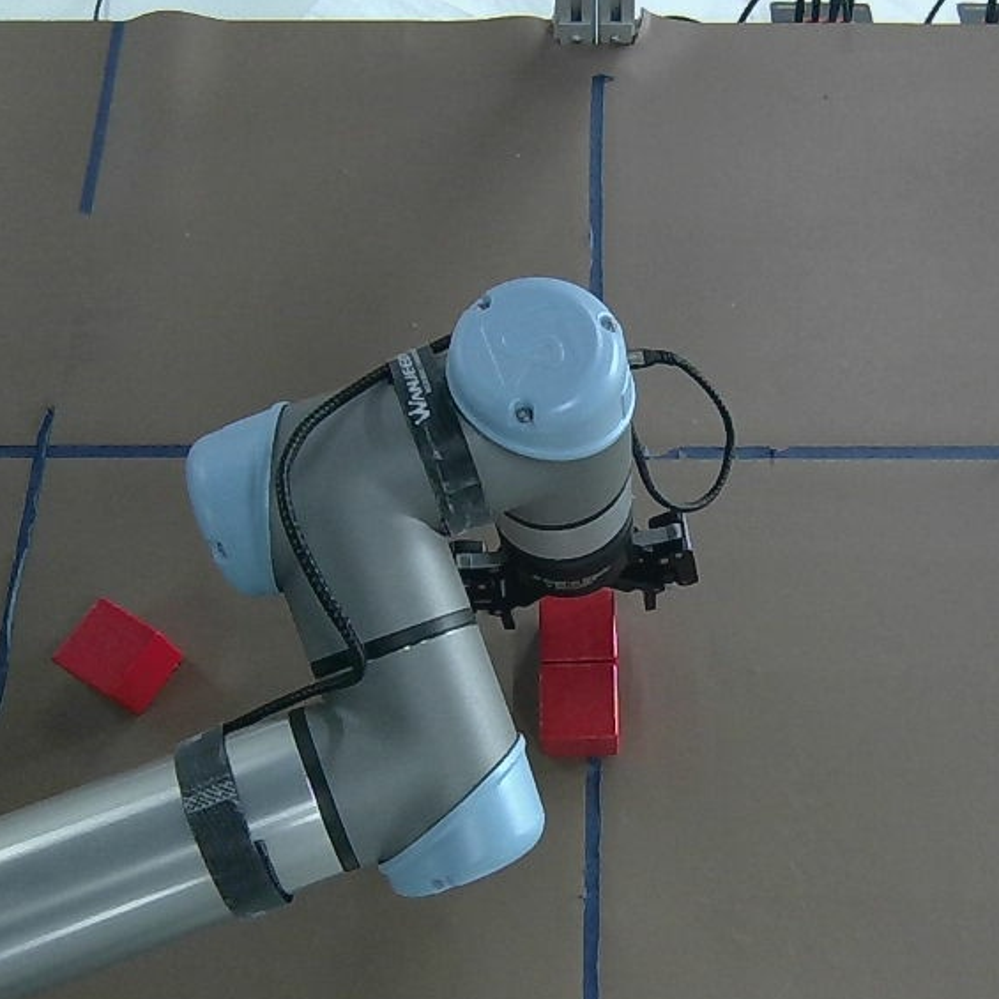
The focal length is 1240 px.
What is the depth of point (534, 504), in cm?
57.4
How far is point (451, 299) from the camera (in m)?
0.945
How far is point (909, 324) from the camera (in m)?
0.939
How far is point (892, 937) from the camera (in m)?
0.783
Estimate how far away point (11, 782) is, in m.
0.807
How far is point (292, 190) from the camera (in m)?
0.979
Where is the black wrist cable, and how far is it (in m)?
(637, 358), 0.928 m
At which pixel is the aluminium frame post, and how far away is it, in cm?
(591, 4), 99.2 cm
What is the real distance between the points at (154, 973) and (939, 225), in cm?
78.2
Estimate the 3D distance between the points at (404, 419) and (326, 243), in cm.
50.8
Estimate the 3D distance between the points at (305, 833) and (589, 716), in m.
0.293
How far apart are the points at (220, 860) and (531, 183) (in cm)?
65.7
